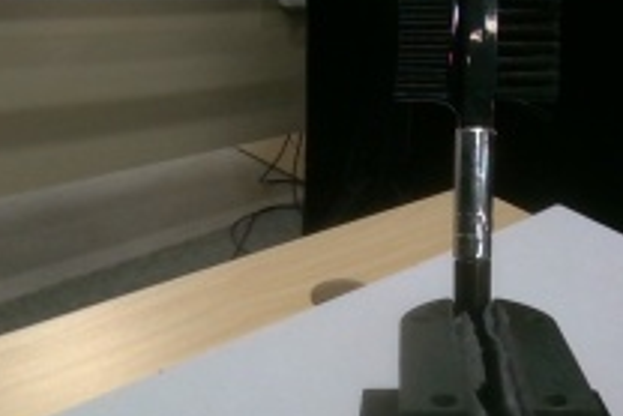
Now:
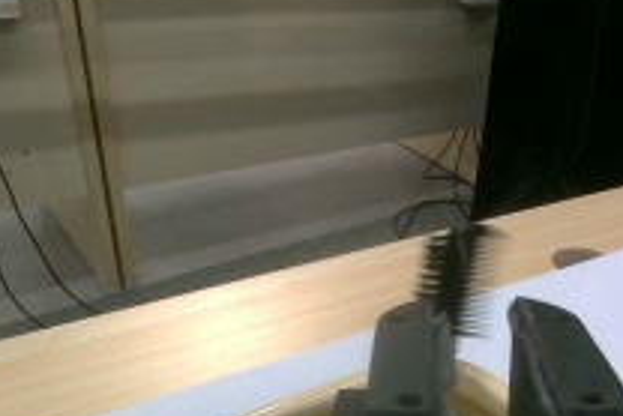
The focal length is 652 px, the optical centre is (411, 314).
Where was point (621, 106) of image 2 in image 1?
[440, 108]
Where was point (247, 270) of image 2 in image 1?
[67, 296]
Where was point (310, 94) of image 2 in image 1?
[120, 103]
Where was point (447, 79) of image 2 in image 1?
[273, 82]
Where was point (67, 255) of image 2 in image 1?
out of view
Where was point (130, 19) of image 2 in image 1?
out of view
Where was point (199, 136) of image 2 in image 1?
out of view
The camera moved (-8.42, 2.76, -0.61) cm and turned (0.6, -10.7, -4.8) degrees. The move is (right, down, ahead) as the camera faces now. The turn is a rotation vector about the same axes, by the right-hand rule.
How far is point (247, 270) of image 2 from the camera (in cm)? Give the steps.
In image 1: (67, 296)
Lens distortion: small
With the camera's turn undone = (67, 296) rotated by (-0.6, 10.7, 4.8) degrees = (212, 282)
Disparity in x = 212 − 247 = -35 px
Pixels from centre = 212 − 411 = -199 px
Depth = (focal length × move right − pixels from centre × move ahead) / disparity = (652 × (-8.42) − (-199) × (-0.61)) / (-35) = (-5489.84 − 121.39) / (-35) = -5611.23 / (-35) = 160.3 cm
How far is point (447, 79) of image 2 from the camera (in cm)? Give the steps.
In image 1: (273, 82)
Lens distortion: small
With the camera's turn undone = (273, 82) rotated by (-0.6, 10.7, 4.8) degrees = (416, 88)
Disparity in x = 416 − 447 = -31 px
Pixels from centre = 416 − 411 = 5 px
Depth = (focal length × move right − pixels from centre × move ahead) / disparity = (652 × (-8.42) − 5 × (-0.61)) / (-31) = (-5489.84 − (-3.05)) / (-31) = -5486.79 / (-31) = 177.0 cm
